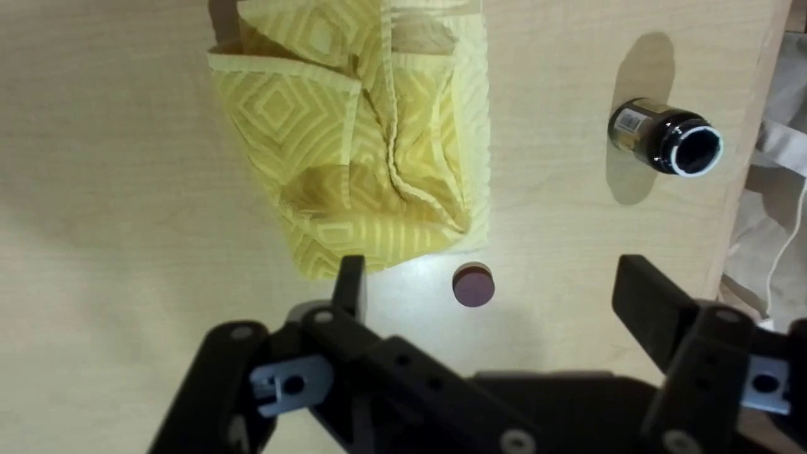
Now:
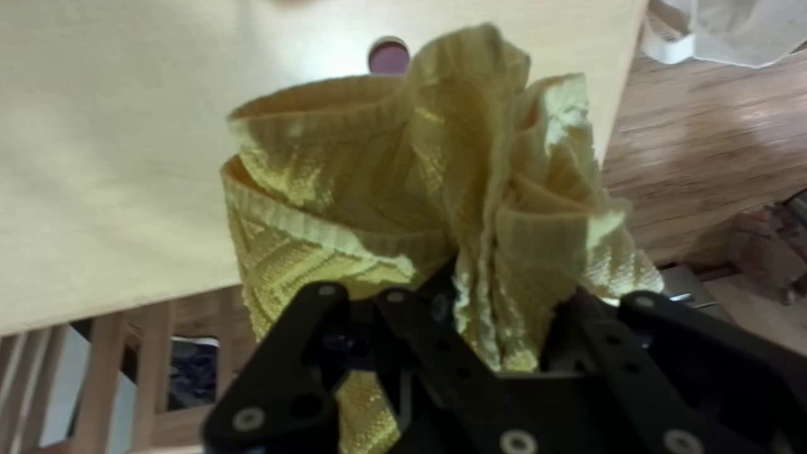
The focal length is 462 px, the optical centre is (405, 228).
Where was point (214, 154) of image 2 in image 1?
hidden
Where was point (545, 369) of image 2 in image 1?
on the gripper
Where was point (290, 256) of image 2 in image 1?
out of view
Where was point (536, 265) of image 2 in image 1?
moved
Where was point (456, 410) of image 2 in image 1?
on the gripper
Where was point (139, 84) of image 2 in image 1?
[261, 313]
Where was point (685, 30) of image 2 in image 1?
[764, 315]
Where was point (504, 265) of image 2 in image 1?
moved
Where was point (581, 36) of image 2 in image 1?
hidden
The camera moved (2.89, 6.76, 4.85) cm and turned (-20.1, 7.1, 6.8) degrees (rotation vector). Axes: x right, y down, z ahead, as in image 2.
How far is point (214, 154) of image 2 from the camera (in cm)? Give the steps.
In image 1: hidden, so can't triangulate
Depth by eye ≈ 45.6 cm
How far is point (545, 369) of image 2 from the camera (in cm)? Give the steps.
In image 1: it moves with the camera, so can't triangulate
Depth by eye ≈ 12.5 cm
